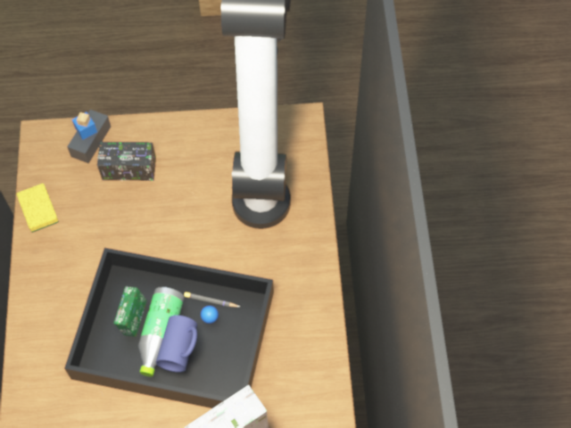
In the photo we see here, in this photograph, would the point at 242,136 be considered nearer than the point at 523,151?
Yes

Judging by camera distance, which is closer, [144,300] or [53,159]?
[144,300]

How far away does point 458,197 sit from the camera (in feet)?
10.63

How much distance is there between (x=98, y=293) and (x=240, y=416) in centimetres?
51.6

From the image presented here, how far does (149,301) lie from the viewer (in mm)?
2309

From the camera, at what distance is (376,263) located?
7.875 ft

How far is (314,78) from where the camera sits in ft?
11.39

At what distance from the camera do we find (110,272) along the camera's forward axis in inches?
92.35

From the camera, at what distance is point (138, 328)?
2.28 meters

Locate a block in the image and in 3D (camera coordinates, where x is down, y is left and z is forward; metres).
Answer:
(91, 142), at (-0.178, 0.482, 2.463)

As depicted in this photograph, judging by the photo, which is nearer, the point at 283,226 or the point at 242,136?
the point at 242,136

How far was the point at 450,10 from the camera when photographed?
11.836 ft

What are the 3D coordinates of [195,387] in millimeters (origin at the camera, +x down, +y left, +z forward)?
(386, 200, 2210)

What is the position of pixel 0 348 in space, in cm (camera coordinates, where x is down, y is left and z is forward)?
(37.5, 79.5, 276.9)

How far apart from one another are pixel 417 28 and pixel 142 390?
1916 millimetres

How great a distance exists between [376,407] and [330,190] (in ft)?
1.96

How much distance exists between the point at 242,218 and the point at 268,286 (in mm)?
215

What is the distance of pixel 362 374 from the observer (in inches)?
116.21
